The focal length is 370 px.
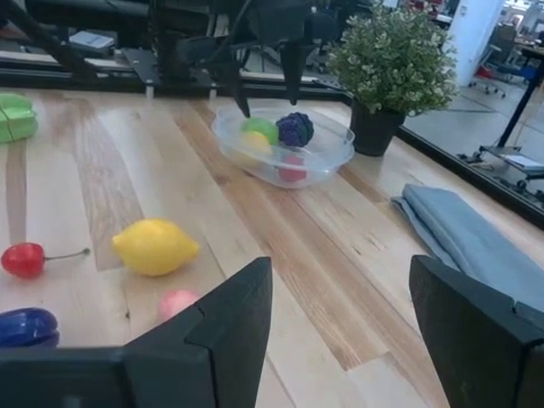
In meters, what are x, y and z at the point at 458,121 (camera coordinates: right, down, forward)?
(1.975, -0.871, 3.725)

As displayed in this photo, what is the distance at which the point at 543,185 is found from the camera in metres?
2.93

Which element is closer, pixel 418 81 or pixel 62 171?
pixel 62 171

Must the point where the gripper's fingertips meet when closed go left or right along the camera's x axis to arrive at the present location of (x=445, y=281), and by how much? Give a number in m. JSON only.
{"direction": "right", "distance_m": 0.019}

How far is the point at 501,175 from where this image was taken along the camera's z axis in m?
2.95

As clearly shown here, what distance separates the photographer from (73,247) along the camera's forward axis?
12.12 inches

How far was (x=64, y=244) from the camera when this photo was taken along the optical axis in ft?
1.01

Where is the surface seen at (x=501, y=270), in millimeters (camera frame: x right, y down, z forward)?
(232, 67, 350)

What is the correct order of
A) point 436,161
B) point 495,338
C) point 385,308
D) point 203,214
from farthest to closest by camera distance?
point 436,161 > point 203,214 > point 385,308 > point 495,338

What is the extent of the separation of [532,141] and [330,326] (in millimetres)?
3939

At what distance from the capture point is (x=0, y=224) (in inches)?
12.45

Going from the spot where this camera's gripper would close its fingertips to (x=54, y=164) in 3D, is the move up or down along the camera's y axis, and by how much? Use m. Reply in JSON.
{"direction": "up", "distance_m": 0.060}

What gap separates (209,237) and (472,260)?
26.4cm

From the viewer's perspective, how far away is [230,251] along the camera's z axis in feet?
1.10

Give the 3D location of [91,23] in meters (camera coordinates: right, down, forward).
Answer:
(-0.377, -0.380, 0.812)

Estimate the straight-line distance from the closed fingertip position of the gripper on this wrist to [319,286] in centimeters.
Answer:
21.5

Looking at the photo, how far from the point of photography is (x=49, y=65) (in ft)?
1.92

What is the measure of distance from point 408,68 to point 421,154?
0.694 ft

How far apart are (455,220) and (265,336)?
1.244 feet

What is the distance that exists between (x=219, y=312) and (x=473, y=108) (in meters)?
4.98

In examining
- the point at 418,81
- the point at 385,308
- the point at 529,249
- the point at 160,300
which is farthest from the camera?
the point at 418,81

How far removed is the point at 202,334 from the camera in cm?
6.3

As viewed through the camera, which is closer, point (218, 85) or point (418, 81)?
point (418, 81)

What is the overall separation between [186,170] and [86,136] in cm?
13.4

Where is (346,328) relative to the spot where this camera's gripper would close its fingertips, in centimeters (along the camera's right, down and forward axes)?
(3.7, 7.7, 17.4)

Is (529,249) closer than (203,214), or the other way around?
(203,214)

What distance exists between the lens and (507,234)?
45.0 cm
